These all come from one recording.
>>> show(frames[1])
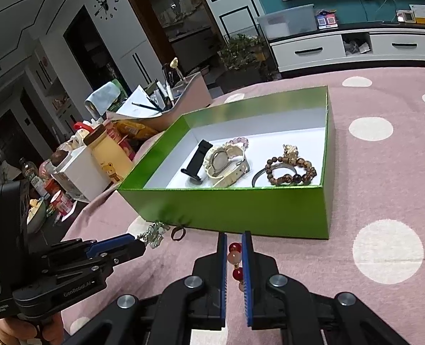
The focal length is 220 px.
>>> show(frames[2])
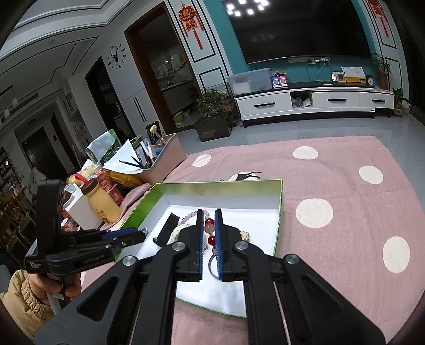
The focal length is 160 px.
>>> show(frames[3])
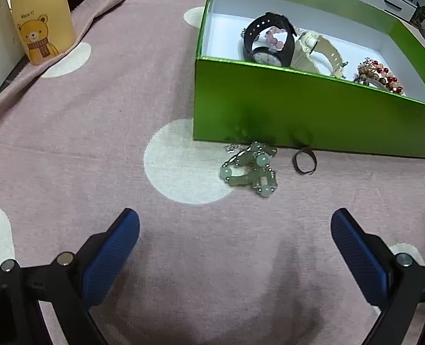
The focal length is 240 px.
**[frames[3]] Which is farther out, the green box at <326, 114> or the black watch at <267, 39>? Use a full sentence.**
Looking at the green box at <326, 114> and the black watch at <267, 39>, the one further back is the black watch.

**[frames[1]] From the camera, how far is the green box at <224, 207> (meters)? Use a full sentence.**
From the lens, the green box at <224, 207> is about 0.21 metres away.

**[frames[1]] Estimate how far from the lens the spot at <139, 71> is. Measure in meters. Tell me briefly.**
The camera depth at the spot at <139, 71> is 2.76 metres.

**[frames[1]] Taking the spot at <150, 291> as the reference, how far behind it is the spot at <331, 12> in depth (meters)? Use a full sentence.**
The distance from the camera to the spot at <331, 12> exceeds that to the spot at <150, 291> by 1.05 metres.

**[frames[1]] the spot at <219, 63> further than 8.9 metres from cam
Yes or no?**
No.

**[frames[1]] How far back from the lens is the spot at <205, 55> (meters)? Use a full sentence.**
The distance from the camera to the spot at <205, 55> comes out to 3.46 metres.

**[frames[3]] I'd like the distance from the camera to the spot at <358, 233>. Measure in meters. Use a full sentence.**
The camera sees the spot at <358, 233> at a depth of 0.08 metres.

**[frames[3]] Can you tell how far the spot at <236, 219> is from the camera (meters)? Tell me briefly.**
The depth of the spot at <236, 219> is 0.15 metres.

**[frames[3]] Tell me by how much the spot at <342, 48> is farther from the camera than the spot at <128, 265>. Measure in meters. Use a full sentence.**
Taking the spot at <128, 265> as the reference, the spot at <342, 48> is farther away by 0.13 metres.

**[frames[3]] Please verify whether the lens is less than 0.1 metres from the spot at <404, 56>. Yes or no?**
No.

